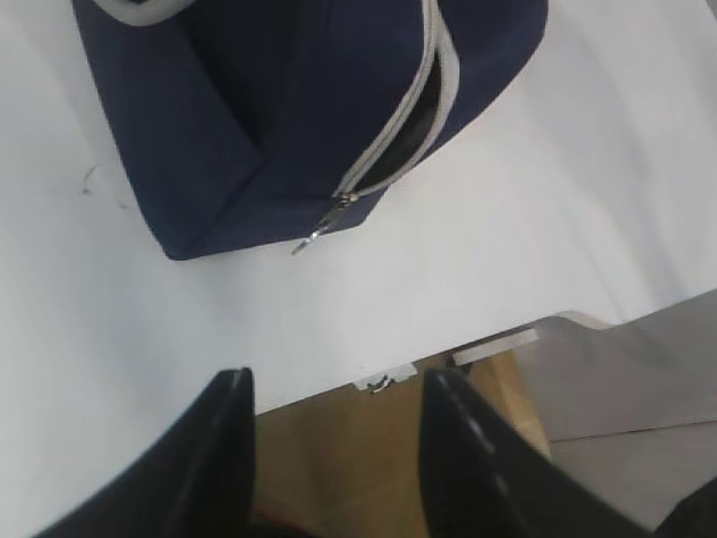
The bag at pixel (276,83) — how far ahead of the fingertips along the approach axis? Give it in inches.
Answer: 7.1
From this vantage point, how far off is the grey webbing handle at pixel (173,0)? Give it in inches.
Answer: 11.3
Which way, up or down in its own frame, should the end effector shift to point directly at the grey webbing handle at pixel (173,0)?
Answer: up
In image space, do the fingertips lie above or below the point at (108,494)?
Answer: Above.
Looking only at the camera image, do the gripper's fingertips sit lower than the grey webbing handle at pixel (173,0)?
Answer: Yep.
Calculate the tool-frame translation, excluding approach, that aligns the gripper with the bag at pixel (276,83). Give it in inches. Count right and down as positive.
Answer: -1.0, -1.6
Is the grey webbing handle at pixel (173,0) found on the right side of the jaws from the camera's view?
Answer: Nope.
